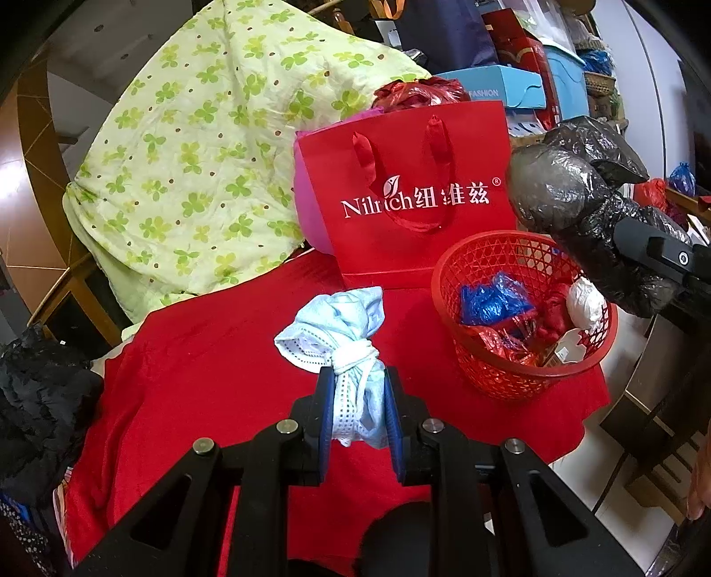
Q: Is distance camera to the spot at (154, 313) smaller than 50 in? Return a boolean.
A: True
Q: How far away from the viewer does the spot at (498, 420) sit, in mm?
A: About 283 mm
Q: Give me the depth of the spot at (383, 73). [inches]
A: About 20.1 in
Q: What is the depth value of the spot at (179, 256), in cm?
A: About 86.2 cm
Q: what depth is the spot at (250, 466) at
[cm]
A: About 6.0 cm
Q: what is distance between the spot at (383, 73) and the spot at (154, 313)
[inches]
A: About 37.9 in
